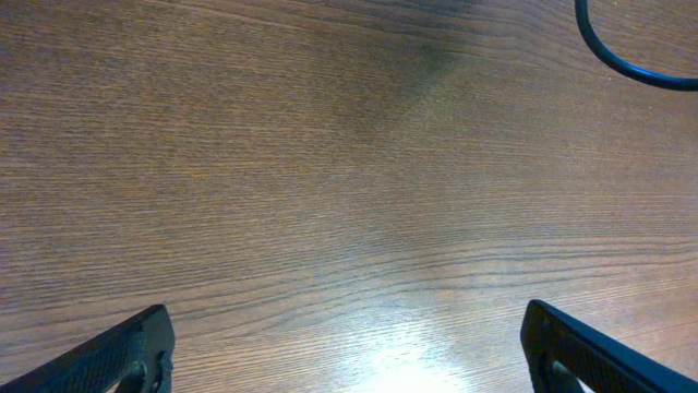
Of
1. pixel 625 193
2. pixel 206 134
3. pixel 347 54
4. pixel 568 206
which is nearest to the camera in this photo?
pixel 206 134

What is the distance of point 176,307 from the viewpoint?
0.604ft

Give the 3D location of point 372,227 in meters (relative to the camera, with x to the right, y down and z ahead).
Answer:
(0.014, 0.019, 0.221)

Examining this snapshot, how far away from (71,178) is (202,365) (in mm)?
116

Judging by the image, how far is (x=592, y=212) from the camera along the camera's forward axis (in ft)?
0.976

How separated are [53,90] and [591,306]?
0.409 m

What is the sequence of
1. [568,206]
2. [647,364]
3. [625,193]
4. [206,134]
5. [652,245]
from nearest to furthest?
[647,364] < [206,134] < [568,206] < [625,193] < [652,245]

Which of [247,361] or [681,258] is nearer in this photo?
[247,361]

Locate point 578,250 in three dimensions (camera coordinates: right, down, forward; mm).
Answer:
(193, 45, 298)

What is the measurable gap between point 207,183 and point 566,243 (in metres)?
0.278

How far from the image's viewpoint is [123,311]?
175mm

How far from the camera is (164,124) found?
171mm

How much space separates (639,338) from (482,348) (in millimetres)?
206

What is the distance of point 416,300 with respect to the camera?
0.241 meters

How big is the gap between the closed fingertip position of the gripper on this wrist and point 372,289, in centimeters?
13.5

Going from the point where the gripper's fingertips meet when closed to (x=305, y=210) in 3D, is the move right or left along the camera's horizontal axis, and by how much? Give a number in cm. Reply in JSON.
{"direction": "left", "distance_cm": 2.4}

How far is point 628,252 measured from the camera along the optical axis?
0.324m

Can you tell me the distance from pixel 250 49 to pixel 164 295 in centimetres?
13.4

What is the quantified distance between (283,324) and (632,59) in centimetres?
34.3

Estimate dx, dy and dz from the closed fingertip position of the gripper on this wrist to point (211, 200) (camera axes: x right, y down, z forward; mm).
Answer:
(-71, -32, 88)

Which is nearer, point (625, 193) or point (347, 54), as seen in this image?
point (347, 54)

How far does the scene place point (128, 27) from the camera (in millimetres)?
161

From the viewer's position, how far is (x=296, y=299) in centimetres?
20.9

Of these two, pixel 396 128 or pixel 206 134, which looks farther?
pixel 396 128

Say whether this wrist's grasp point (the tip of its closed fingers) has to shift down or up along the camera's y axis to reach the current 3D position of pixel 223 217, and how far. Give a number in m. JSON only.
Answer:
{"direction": "up", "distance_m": 0.023}

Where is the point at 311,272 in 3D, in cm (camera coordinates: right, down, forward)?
(-2.3, 4.5, 21.0)

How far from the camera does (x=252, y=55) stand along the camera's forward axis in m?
0.182
